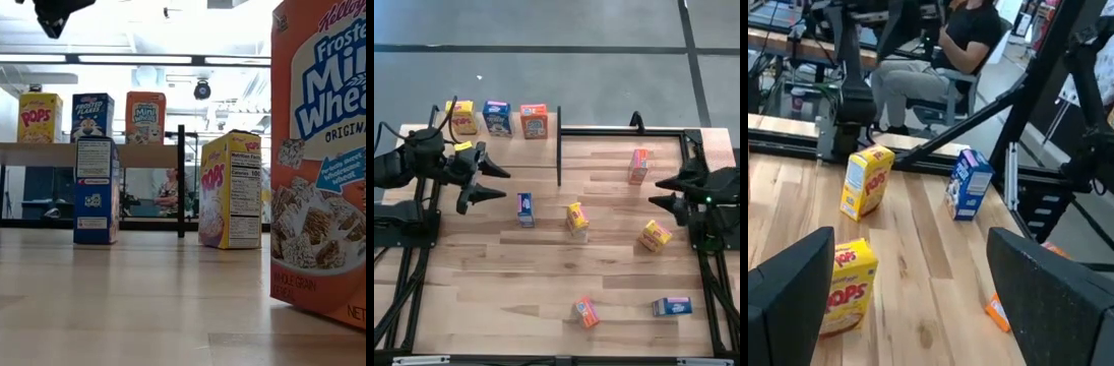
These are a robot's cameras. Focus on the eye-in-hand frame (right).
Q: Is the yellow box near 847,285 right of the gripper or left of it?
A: Left
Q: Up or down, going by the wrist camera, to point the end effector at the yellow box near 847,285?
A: Down
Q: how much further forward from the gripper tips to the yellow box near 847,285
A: Around 20.9 cm
